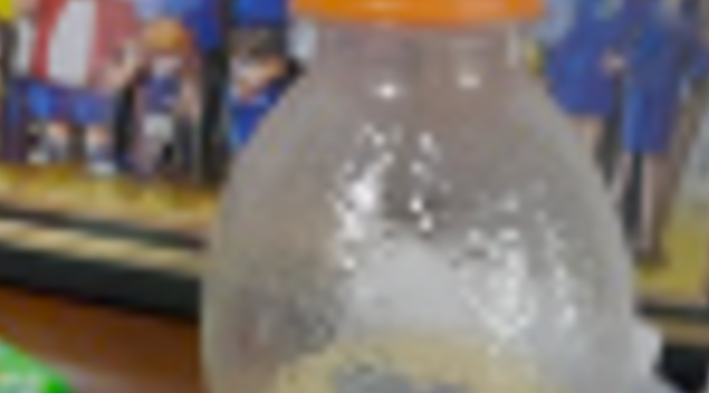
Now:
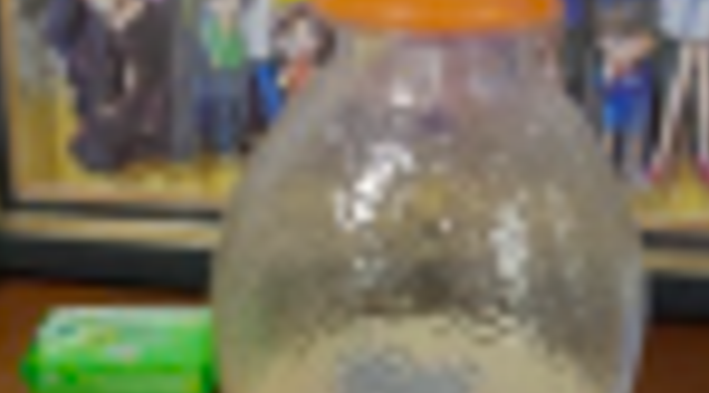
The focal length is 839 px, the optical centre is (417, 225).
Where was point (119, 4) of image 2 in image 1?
out of view
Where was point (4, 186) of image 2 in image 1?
out of view
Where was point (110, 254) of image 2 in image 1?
out of view
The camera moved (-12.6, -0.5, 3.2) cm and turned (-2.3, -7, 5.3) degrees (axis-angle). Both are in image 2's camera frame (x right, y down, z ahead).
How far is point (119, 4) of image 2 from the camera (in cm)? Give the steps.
In image 1: out of view, so can't triangulate
Depth ≈ 37.1 cm
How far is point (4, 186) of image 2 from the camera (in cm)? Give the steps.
In image 1: out of view, so can't triangulate
Depth ≈ 40.1 cm
